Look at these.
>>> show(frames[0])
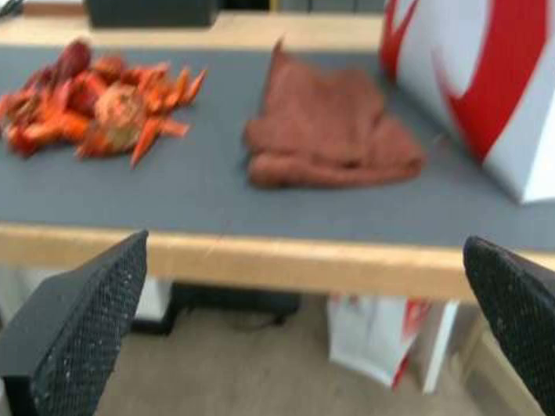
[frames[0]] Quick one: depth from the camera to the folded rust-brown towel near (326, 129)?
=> Approx. 31.4 cm
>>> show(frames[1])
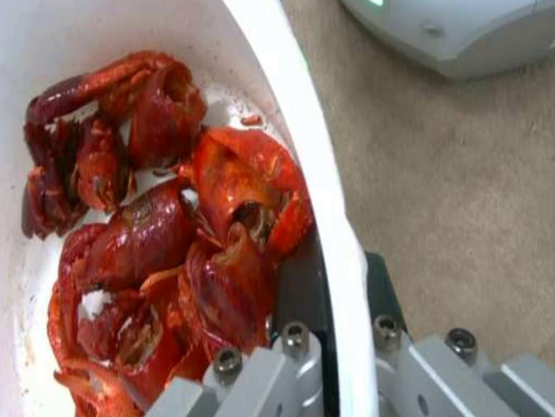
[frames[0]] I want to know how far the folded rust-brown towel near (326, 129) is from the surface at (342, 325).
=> Approx. 75.3 cm
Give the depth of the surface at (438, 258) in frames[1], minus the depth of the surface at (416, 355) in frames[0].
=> -38.5 cm
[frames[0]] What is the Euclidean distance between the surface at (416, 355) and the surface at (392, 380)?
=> Approx. 9.2 cm
